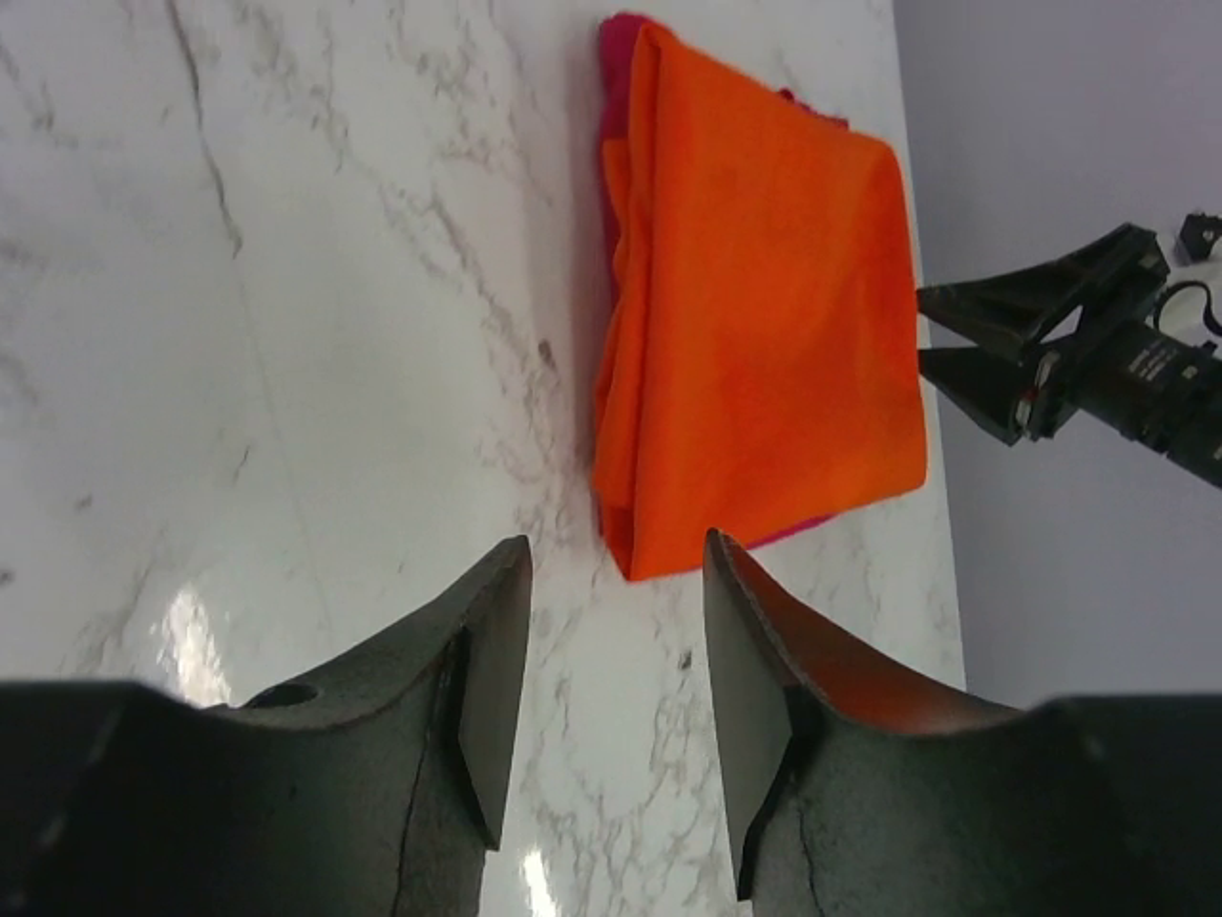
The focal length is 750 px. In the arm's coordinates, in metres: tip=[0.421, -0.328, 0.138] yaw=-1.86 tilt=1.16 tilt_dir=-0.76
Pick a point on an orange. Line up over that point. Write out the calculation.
Orange: pixel (764, 306)
Where the gripper would land: (332, 543)
Offset right in the picture ≈ 0.167 m
Offset up in the picture ≈ 0.100 m
Picture right, in the arm's axes = (cos(yaw), sin(yaw)) = (cos(-1.86), sin(-1.86)) = (-0.285, -0.958)
Picture up, in the arm's axes = (-sin(yaw), cos(yaw)) = (0.958, -0.285)
Move = offset right × picture right + offset up × picture up = 0.167 × (-0.285, -0.958) + 0.100 × (0.958, -0.285) = (0.048, -0.188) m
New position = tip + move = (0.421, -0.328) + (0.048, -0.188) = (0.469, -0.516) m
Length of the move = √(0.048² + (-0.188)²) = 0.194 m
Lined up to begin with (within 0.02 m)? 0.194 ≥ 0.02, so no
